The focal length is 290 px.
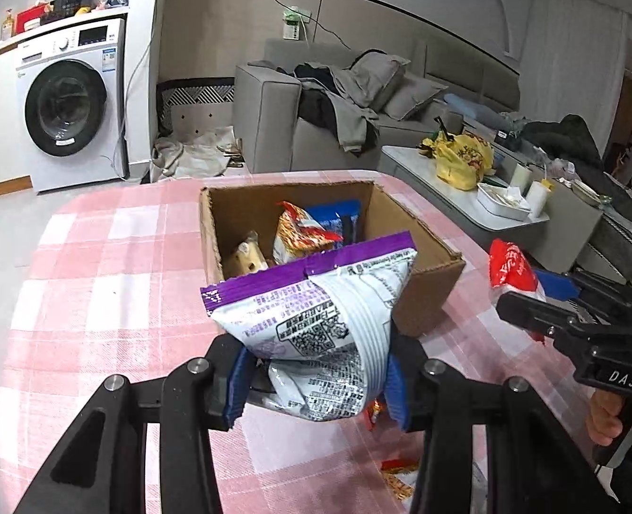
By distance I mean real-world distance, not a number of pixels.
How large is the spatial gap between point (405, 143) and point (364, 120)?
48.6 centimetres

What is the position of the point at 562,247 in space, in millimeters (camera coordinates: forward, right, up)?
(1373, 1579, 32)

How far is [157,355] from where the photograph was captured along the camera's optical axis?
31.3 centimetres

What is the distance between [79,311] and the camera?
0.32 metres

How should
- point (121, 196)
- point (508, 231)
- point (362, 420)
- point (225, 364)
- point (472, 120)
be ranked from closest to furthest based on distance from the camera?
point (225, 364)
point (362, 420)
point (121, 196)
point (508, 231)
point (472, 120)

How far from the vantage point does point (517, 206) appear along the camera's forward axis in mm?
1112

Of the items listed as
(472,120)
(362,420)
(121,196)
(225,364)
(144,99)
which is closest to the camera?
(225,364)

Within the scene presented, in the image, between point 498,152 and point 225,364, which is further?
point 498,152

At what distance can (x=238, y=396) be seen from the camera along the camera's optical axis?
78mm

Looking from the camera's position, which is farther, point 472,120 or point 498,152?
point 472,120

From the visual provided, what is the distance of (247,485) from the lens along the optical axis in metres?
0.22

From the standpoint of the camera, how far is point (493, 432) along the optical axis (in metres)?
0.06

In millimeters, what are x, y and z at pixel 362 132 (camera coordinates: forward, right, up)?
(1959, 335, 897)

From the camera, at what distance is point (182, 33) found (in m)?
1.74

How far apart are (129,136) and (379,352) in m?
2.27

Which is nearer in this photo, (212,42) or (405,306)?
(405,306)

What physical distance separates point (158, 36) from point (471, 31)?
376.8cm

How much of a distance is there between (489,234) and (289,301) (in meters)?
1.17

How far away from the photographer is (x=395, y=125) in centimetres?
215.4

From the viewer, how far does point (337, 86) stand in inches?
80.26

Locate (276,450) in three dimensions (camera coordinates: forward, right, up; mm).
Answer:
(256, -41, -204)

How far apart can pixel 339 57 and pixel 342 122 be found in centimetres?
111.8

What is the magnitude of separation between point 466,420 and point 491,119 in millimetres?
3740
